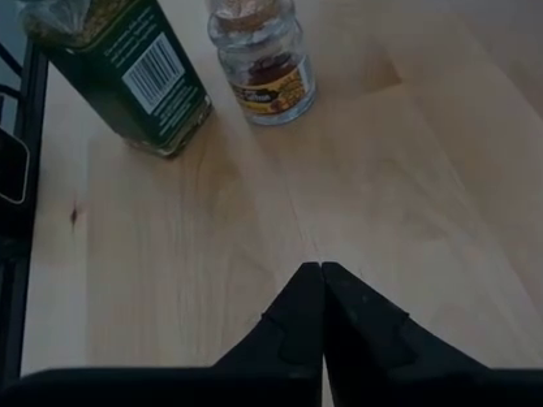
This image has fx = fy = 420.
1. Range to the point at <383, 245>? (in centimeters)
Approx. 16.9 centimeters
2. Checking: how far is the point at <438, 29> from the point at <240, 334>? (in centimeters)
Approx. 18.2 centimeters
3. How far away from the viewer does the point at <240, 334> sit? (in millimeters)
Approx. 166 millimeters
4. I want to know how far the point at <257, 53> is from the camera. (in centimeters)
Approx. 18.4 centimeters
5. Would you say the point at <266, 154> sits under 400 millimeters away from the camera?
Yes
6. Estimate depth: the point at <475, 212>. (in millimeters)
Approx. 165 millimeters
